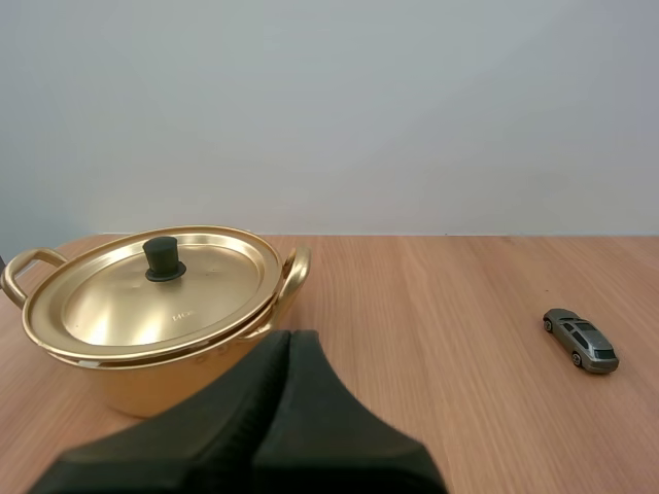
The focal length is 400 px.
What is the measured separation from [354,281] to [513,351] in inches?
6.38

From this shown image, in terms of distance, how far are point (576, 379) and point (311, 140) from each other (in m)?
0.337

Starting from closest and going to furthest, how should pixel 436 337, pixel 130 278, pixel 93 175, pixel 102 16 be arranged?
pixel 130 278 < pixel 436 337 < pixel 102 16 < pixel 93 175

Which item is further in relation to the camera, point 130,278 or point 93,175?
point 93,175

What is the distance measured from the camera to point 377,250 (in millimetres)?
471

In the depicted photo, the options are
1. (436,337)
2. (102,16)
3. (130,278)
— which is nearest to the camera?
(130,278)

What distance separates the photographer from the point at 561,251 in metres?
0.464

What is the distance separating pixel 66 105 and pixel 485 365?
497 mm

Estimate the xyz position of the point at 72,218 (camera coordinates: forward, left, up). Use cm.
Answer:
(51.0, 33.9, 3.5)

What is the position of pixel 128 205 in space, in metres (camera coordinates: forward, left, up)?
(0.498, 0.261, 0.051)

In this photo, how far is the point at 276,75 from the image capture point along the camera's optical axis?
41.5cm

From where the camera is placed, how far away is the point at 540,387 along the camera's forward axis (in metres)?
0.289

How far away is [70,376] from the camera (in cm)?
30.4

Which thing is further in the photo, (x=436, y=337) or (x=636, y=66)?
(x=636, y=66)

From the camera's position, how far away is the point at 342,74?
0.413 meters

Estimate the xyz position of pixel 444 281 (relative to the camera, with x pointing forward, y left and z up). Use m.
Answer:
(0.412, -0.110, -0.036)

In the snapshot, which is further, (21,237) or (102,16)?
(21,237)

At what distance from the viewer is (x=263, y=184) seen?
0.478 metres

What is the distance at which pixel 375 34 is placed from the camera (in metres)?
0.394

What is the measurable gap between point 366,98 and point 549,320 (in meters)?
0.280

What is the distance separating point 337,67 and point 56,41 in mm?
286

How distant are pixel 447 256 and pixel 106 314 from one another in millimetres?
342

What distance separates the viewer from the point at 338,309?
0.375 m
